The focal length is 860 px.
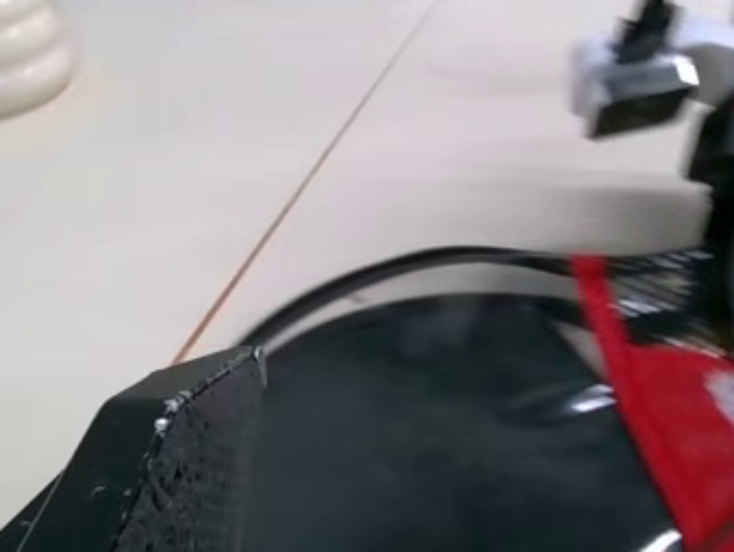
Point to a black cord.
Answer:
[396,268]

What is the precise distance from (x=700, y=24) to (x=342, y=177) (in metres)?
0.21

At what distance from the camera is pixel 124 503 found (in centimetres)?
6.6

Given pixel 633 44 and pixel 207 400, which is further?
pixel 633 44

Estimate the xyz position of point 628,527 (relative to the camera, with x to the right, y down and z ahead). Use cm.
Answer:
(7.8, 7.5, 24.6)

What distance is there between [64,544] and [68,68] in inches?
23.42

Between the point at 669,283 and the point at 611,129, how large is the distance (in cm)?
6.3

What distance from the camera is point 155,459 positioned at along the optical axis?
70 mm

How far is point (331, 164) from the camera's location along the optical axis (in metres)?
0.48

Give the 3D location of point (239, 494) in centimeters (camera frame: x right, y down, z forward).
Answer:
(-1.3, 2.3, 9.0)

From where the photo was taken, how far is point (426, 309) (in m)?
0.34

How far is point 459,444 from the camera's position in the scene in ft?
0.94

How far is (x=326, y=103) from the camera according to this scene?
54.8 centimetres

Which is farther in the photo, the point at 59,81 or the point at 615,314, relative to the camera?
the point at 59,81

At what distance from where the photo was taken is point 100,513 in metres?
0.07

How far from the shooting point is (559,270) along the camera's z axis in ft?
1.14

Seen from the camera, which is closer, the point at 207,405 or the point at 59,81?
the point at 207,405

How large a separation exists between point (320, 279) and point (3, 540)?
0.33 m
